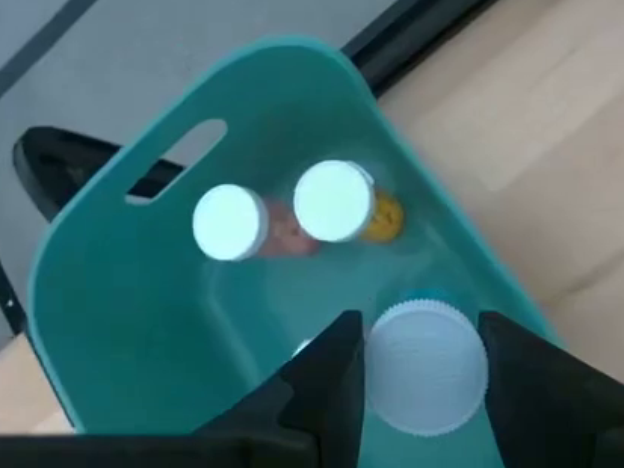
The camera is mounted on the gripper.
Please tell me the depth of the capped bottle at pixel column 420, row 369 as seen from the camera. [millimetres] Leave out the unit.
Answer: 94
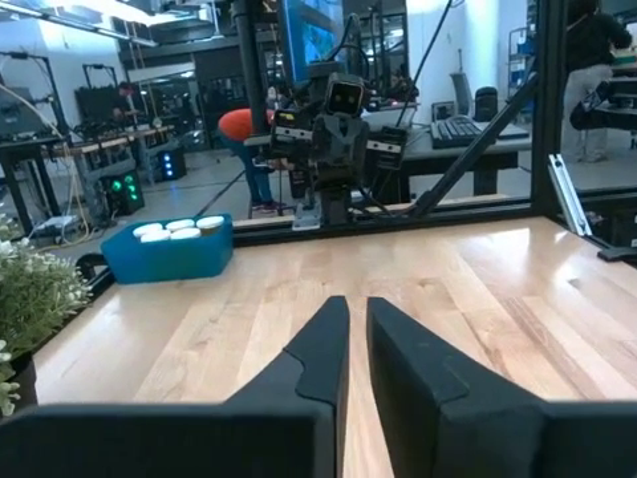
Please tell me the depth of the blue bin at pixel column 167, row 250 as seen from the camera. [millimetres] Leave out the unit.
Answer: 639
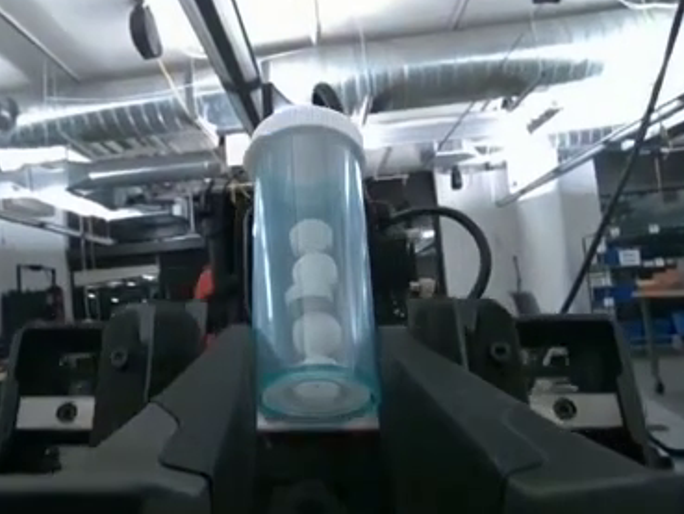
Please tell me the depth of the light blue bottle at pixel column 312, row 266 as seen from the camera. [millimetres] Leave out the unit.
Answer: 111
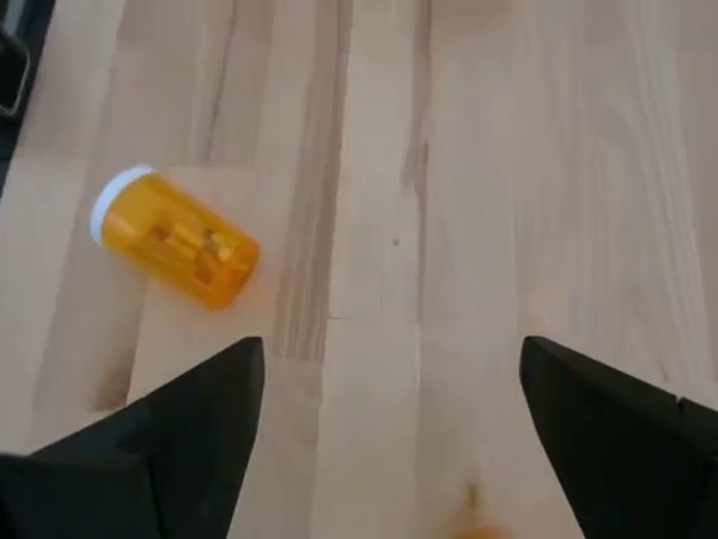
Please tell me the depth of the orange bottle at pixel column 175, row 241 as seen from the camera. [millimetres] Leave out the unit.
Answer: 233
